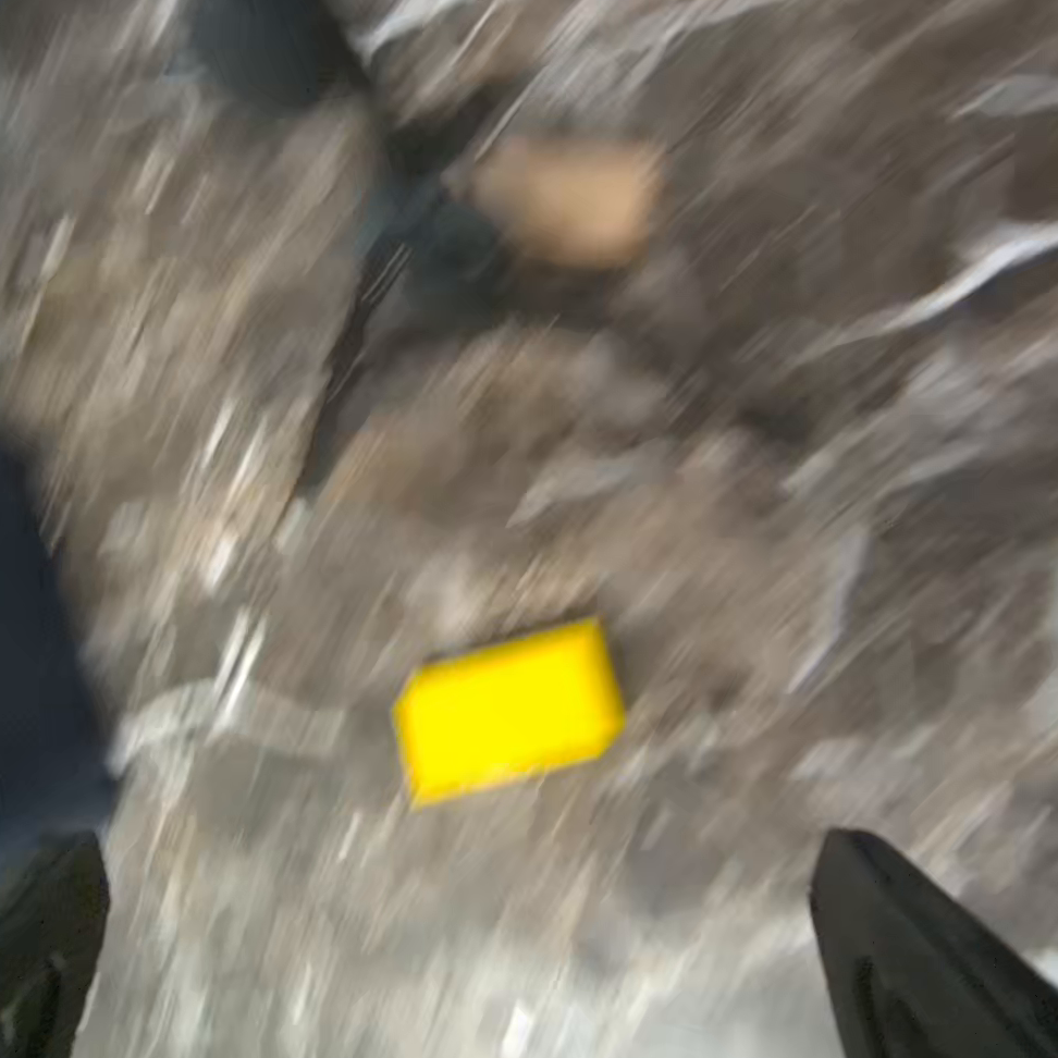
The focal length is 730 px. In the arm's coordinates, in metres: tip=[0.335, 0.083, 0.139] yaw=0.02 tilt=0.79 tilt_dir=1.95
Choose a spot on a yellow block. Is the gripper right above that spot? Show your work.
Yellow block: at (511, 711)
Spot straight below the gripper: (595, 750)
Gap right in the picture ≈ -0.023 m
Gap up in the picture ≈ 0.009 m
Picture right, in the arm's axes = (cos(yaw), sin(yaw)) = (cos(0.02), sin(0.02)) = (1.000, 0.020)
Picture up, in the arm's axes = (-sin(yaw), cos(yaw)) = (-0.020, 1.000)
Move = gap right * picture right + gap up * picture up = -0.023 * (1.000, 0.020) + 0.009 * (-0.020, 1.000) = (-0.023, 0.009) m
Goal = tip + move = (0.335, 0.083) + (-0.023, 0.009) = (0.312, 0.092) m
Distance to move = sqrt((-0.023)^2 + 0.009^2) = 0.025 m
Lined up (within 0.02 m)? 0.025 >= 0.02, so no
